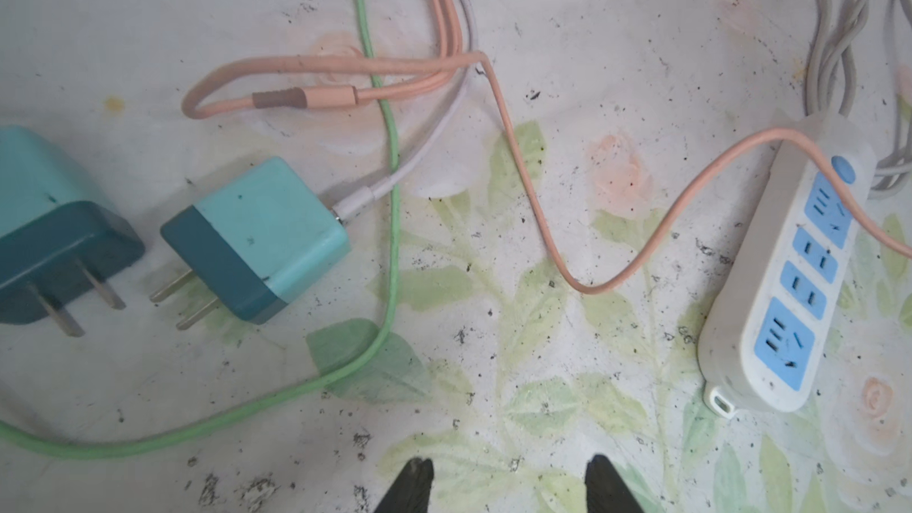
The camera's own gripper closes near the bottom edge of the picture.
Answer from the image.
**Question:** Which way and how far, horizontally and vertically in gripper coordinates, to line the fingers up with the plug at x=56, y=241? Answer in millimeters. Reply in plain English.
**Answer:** Aligning the claw with the plug at x=56, y=241 in gripper coordinates takes 135 mm to the left and 42 mm up.

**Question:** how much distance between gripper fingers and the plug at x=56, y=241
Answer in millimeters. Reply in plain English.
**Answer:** The plug at x=56, y=241 sits 149 mm from the gripper's fingertips.

